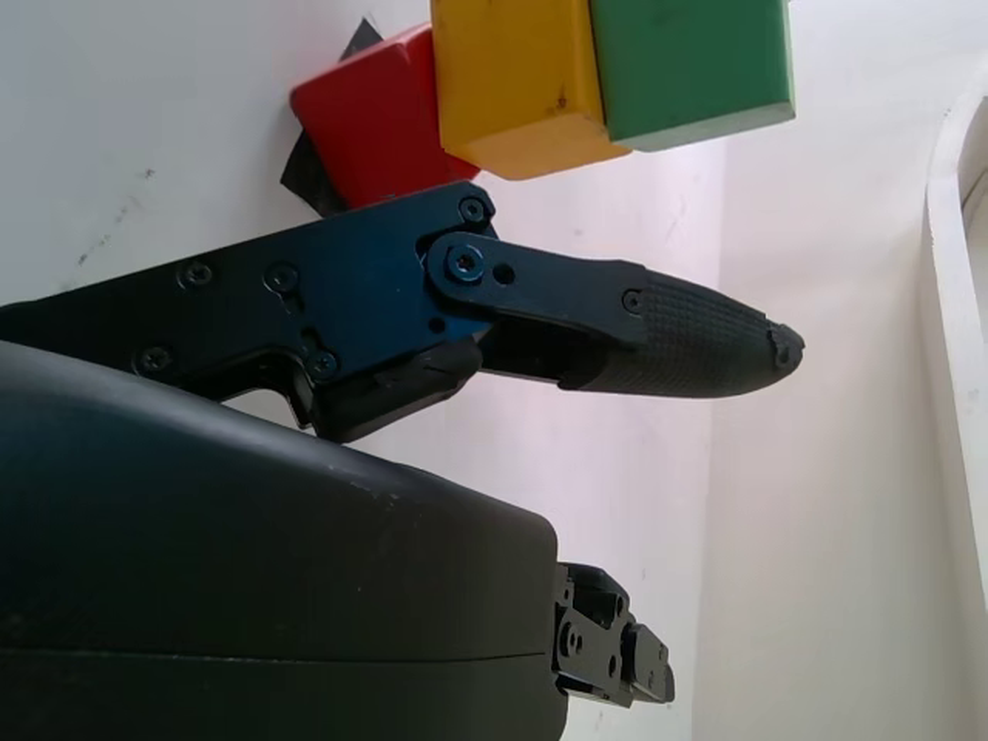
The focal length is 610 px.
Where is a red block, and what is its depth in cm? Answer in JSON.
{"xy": [368, 115], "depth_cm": 18.3}
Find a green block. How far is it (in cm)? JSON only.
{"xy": [695, 70], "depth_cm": 15.8}
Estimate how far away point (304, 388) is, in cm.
8.3
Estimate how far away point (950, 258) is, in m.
0.559
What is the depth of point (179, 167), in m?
0.160
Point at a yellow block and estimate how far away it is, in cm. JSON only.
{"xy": [516, 62], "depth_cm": 16.5}
